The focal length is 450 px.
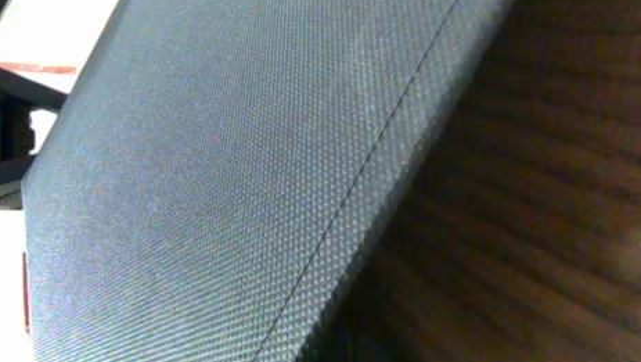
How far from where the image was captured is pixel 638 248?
0.068m

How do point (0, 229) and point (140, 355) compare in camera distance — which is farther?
point (0, 229)

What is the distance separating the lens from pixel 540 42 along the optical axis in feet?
0.262

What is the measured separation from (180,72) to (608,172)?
0.126 metres

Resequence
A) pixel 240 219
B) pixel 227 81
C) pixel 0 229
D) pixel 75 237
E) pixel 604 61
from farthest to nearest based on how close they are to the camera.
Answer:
1. pixel 0 229
2. pixel 75 237
3. pixel 227 81
4. pixel 240 219
5. pixel 604 61

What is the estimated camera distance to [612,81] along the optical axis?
0.229 feet

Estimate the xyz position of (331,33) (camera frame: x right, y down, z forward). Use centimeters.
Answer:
(0.3, -3.4, 10.5)

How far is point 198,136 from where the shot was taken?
0.129 m

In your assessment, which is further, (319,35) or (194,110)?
(194,110)

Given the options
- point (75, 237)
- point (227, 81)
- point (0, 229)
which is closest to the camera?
point (227, 81)

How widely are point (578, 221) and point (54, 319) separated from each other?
153 millimetres

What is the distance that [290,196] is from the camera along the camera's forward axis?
9.6 cm

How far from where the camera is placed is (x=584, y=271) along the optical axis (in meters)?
0.075

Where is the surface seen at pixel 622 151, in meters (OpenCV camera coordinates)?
(0.048, -0.005, 0.069)

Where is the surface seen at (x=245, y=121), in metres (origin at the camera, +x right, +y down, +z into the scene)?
(-0.019, -0.015, 0.116)

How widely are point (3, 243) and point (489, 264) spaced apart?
124.9cm

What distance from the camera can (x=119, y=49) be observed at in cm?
19.7

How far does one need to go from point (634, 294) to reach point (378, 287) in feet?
0.223

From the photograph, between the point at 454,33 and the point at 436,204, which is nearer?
the point at 454,33

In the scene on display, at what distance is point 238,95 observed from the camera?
12.2 cm

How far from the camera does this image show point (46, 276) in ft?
0.532

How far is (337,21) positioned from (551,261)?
0.227ft

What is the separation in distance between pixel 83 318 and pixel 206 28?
0.316ft
